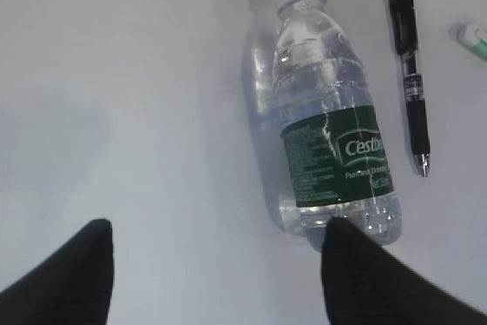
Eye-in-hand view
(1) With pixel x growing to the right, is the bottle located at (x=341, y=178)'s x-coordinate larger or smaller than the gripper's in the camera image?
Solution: Larger.
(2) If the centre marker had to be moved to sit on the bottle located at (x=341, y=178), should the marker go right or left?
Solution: Right.
